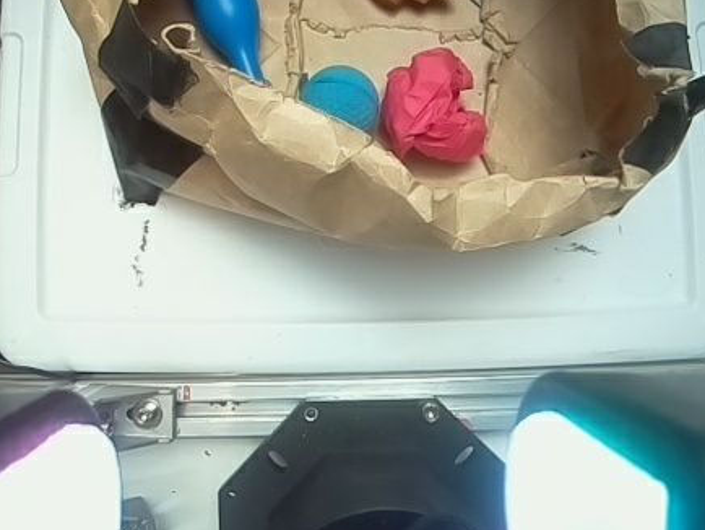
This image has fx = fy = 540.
depth of point (621,130): 278 millimetres.
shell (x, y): No shell in view.
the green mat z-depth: No green mat in this image.
white tabletop visible: Yes.
